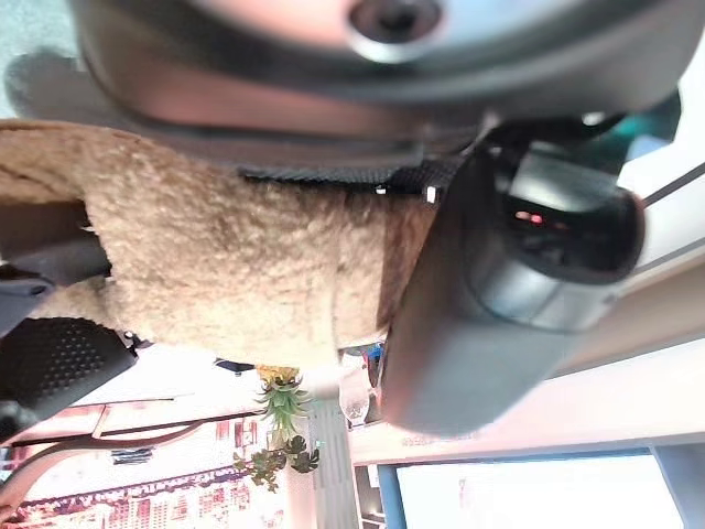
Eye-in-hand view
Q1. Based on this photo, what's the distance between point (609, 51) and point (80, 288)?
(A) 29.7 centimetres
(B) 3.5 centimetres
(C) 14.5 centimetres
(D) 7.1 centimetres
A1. (C)

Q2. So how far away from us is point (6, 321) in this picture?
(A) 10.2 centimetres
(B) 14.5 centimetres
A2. (A)

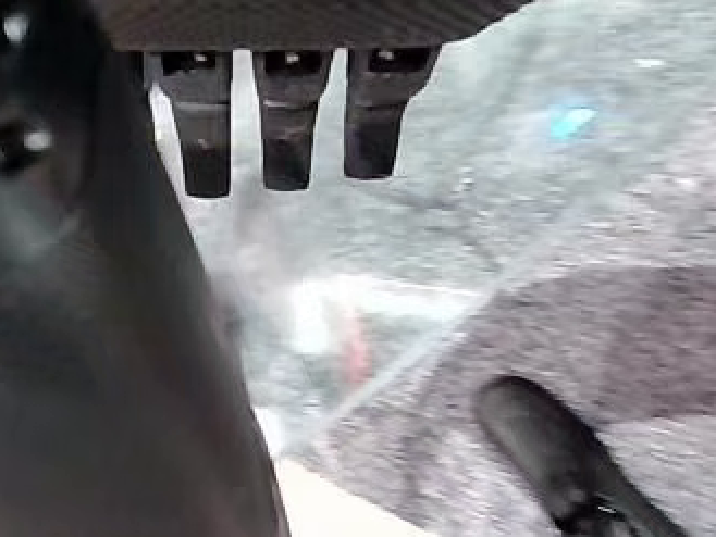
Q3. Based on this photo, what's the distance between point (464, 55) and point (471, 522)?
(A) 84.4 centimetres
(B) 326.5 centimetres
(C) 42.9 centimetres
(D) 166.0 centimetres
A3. (C)

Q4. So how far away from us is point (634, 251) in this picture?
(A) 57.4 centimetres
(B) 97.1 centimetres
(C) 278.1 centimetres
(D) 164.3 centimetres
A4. (A)

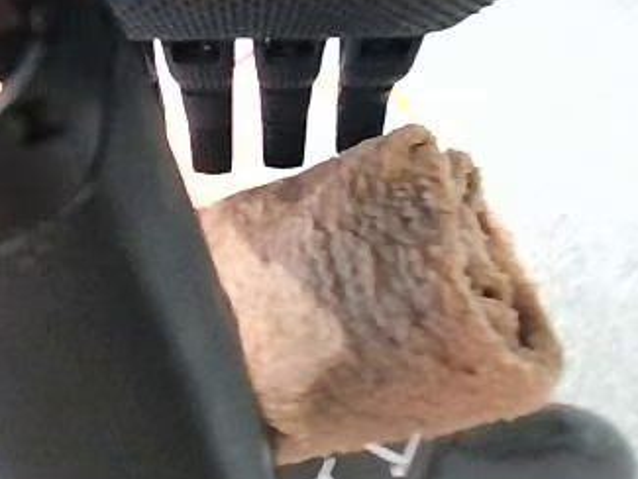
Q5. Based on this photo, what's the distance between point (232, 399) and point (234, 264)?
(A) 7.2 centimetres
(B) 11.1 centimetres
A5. (A)

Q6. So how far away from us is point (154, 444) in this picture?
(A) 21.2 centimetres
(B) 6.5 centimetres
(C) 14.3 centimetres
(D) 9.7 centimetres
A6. (B)

